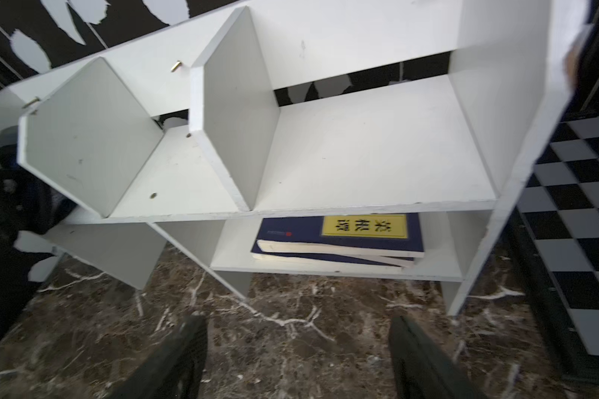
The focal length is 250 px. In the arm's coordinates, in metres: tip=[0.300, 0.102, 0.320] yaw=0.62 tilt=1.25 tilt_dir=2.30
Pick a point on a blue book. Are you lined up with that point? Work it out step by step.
Blue book: pixel (339, 237)
Where the gripper would land if lowered straight down: below the picture
Offset right in the picture ≈ -0.003 m
Offset up in the picture ≈ 0.127 m
Picture right, in the arm's axes = (cos(yaw), sin(yaw)) = (cos(0.62), sin(0.62)) = (0.814, 0.581)
Picture up, in the arm's axes = (-sin(yaw), cos(yaw)) = (-0.581, 0.814)
Move = offset right × picture right + offset up × picture up = -0.003 × (0.814, 0.581) + 0.127 × (-0.581, 0.814) = (-0.076, 0.102) m
New position = tip + move = (0.300, 0.102) + (-0.076, 0.102) = (0.224, 0.204) m
Distance to move = √((-0.076)² + 0.102²) = 0.127 m
Lined up (within 0.02 m)? 0.127 ≥ 0.02, so no
